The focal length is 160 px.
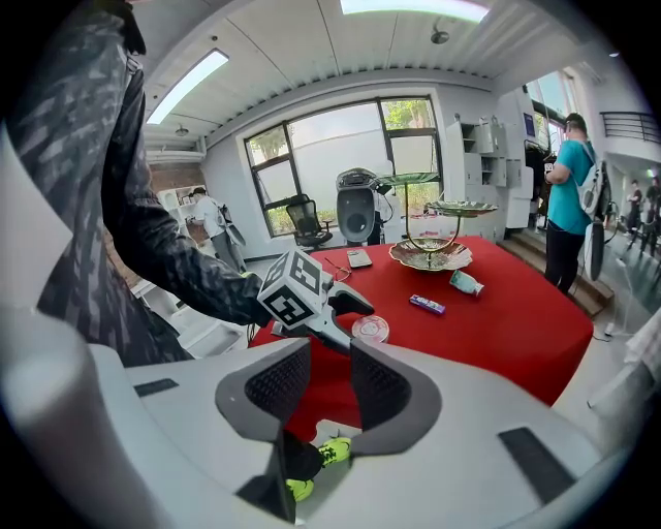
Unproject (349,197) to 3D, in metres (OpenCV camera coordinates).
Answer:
(0.167, -0.549, 1.254)

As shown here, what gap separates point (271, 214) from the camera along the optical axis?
324.6 centimetres

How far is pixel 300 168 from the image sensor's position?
2695 mm

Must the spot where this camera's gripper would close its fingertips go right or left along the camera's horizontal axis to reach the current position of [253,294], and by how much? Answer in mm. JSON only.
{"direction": "left", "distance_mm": 113}

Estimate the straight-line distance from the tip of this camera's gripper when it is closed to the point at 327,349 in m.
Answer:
0.201

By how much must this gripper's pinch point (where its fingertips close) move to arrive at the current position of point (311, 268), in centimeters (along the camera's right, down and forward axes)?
(-2.0, -4.6, 12.0)

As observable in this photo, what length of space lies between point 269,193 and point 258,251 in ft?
4.244

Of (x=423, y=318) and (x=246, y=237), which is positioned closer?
(x=423, y=318)

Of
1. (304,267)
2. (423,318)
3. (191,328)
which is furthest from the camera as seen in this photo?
(191,328)

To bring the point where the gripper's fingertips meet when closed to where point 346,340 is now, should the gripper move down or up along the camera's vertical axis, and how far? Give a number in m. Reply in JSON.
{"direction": "down", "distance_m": 0.061}

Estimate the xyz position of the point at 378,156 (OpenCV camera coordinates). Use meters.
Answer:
(0.851, -1.861, 2.359)

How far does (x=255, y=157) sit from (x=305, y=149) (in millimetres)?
1089

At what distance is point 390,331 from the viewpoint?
281 millimetres

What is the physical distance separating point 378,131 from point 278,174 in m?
2.037

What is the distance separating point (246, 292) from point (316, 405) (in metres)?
0.206

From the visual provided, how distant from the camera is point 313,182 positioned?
2765mm

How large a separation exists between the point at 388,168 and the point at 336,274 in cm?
214.3

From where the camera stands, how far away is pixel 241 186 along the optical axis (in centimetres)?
271.9

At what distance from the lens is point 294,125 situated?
2318 mm

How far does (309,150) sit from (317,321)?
10.436 ft

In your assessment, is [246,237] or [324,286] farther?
[246,237]

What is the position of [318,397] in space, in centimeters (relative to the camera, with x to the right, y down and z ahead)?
(-1.7, 20.5, 19.6)

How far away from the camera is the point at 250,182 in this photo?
9.099 feet

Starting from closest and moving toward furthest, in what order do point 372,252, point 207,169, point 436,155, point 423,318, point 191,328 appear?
1. point 423,318
2. point 372,252
3. point 191,328
4. point 436,155
5. point 207,169

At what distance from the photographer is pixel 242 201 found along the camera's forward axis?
9.436ft

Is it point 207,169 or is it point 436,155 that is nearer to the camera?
point 436,155

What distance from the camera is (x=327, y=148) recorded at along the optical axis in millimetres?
2449
